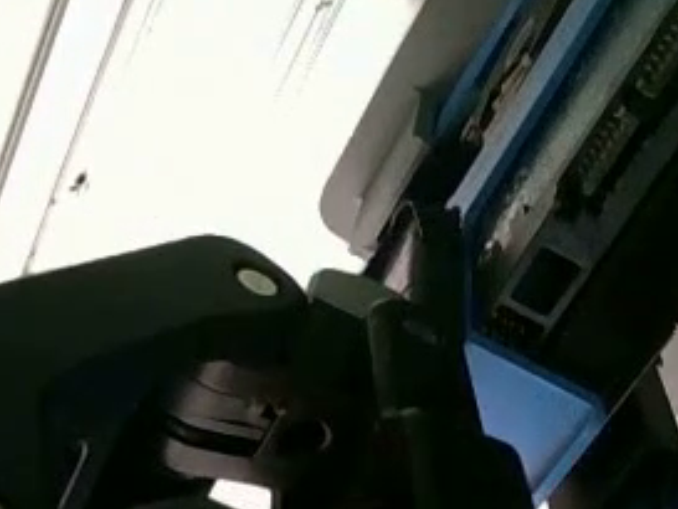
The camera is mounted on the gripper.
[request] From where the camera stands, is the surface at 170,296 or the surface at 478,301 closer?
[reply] The surface at 170,296.
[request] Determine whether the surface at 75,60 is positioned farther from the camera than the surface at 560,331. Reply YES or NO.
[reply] YES.
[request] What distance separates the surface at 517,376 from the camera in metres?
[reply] 0.119 metres.
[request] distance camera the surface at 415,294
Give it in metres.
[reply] 0.125 metres.
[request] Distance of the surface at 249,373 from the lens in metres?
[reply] 0.107 metres.
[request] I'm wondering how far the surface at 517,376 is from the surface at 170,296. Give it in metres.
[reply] 0.044 metres.
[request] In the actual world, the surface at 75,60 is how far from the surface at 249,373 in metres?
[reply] 0.193 metres.
